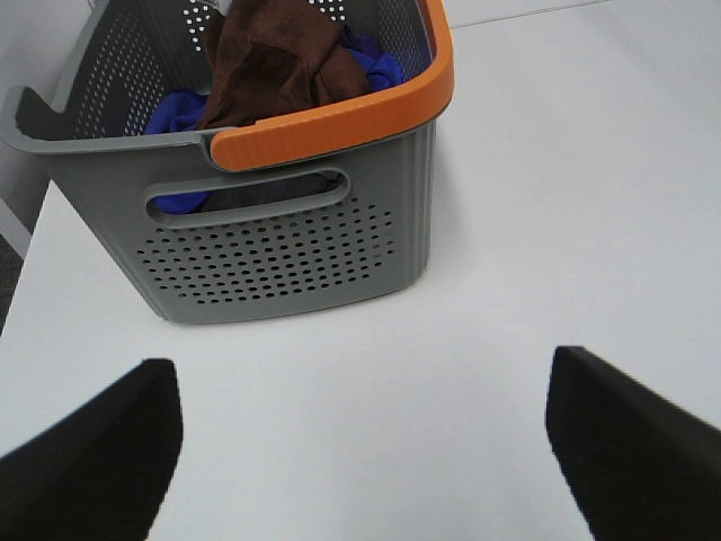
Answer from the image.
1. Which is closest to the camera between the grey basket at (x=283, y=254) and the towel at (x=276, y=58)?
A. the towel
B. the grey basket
B
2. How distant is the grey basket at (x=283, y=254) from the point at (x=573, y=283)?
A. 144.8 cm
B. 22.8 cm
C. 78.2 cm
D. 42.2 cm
B
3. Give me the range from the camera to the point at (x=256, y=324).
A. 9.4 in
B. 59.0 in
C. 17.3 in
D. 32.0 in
C
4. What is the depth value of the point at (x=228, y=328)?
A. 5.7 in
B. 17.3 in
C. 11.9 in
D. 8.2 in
B
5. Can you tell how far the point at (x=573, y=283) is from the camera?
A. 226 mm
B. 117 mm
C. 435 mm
C
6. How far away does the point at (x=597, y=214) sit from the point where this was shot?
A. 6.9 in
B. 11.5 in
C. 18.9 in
C
